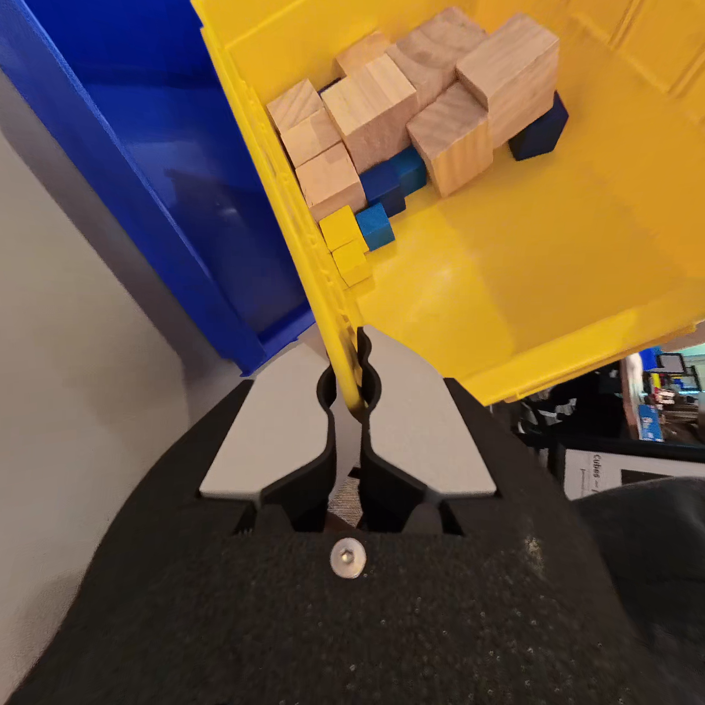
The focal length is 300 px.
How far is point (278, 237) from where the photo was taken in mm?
354

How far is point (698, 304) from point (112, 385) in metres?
0.355

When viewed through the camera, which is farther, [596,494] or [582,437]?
[582,437]

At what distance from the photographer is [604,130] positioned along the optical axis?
0.179m

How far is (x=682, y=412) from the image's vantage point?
2089 mm

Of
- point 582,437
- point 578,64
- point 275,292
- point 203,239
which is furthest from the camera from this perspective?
point 582,437

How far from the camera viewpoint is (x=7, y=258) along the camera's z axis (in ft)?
0.660

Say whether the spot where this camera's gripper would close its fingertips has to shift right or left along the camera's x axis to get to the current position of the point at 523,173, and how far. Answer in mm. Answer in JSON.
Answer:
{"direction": "right", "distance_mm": 120}

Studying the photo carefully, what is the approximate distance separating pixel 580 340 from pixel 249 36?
0.912 feet

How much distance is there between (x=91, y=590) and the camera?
4.9 cm

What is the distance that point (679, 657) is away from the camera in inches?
5.51

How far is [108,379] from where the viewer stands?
0.228 meters

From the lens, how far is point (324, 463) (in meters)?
0.069

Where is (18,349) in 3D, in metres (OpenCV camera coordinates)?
(-0.224, -0.002, 0.198)

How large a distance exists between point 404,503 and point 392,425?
1.8 centimetres

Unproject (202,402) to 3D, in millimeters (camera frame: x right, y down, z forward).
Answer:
(-138, 46, 272)

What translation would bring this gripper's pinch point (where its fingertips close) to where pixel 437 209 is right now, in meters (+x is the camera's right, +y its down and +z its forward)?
(0.064, -0.096, 0.074)

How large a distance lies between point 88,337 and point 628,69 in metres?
0.382

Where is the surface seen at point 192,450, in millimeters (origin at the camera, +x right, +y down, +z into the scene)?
(-39, 24, 72)

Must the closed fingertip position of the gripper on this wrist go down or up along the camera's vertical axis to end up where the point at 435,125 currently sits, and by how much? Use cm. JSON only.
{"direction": "up", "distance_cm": 13.2}

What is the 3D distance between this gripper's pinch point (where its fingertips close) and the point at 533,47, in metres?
0.181

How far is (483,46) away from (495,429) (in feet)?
0.717

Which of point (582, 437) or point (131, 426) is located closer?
point (131, 426)

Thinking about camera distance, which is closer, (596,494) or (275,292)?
(596,494)

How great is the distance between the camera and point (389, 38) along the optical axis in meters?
0.218

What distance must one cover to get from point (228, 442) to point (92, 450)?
219 mm

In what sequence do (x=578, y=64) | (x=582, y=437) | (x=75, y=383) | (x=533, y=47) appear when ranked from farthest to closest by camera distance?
(x=582, y=437), (x=75, y=383), (x=578, y=64), (x=533, y=47)
